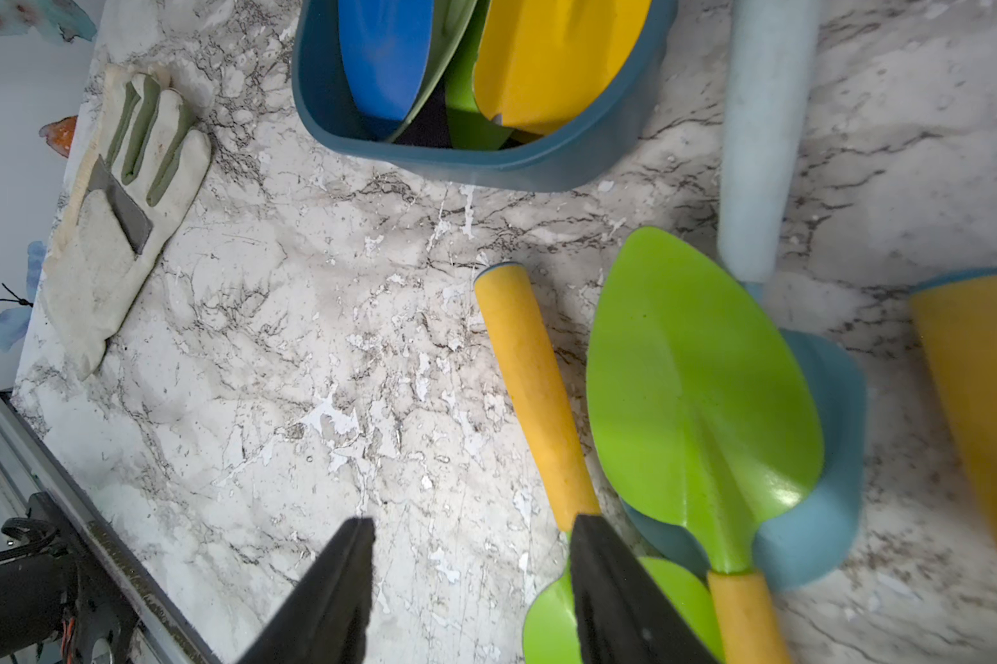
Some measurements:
How would the gripper need to translate, in its own coordinates, for its tips to touch the pale blue scoop-bladed shovel at x=771, y=100?
A. 9.7 cm to the left / 8.0 cm down / 8.7 cm forward B. 9.7 cm to the left / 8.0 cm up / 8.7 cm forward C. 9.7 cm to the right / 8.0 cm down / 8.7 cm forward D. 9.7 cm to the right / 8.0 cm up / 8.7 cm forward
=> D
Is the matte yellow handle at x=535, y=386 further left than the gripper is?
A. Yes B. No
=> B
You're trying to reach the glossy green leaf-shaped shovel at x=701, y=399. Move left or right?
A. right B. left
=> A
How far does the hand need to go straight ahead to be even with the matte yellow handle at x=535, y=386?
A. 7.7 cm B. 14.2 cm
=> A
How far must you still advance to be level with the glossy green leaf-shaped shovel at x=701, y=399?
A. 3.8 cm B. 6.1 cm
=> B
